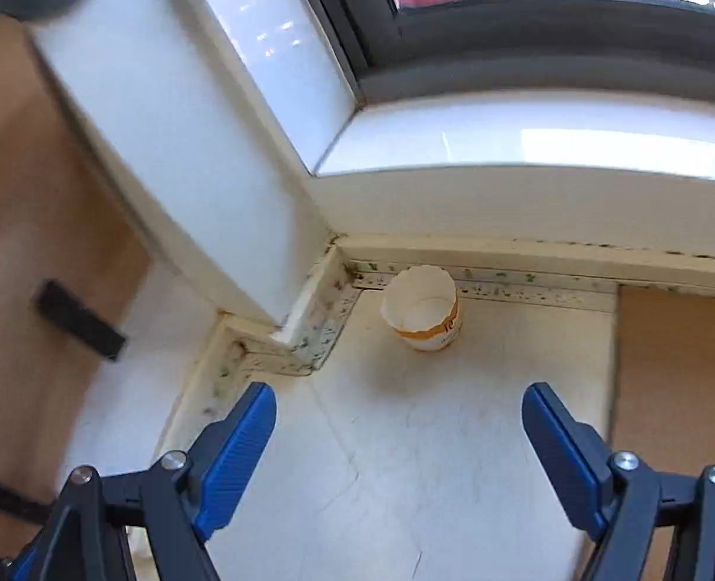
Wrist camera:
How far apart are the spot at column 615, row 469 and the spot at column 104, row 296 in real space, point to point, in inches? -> 11.3 inches
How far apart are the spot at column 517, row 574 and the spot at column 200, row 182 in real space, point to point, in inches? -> 13.0 inches
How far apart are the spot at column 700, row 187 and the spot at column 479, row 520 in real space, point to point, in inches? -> 10.4 inches
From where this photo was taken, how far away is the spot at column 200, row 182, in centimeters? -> 22.1 centimeters
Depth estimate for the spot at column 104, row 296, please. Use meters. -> 0.212 meters
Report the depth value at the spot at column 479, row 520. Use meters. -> 0.191 meters
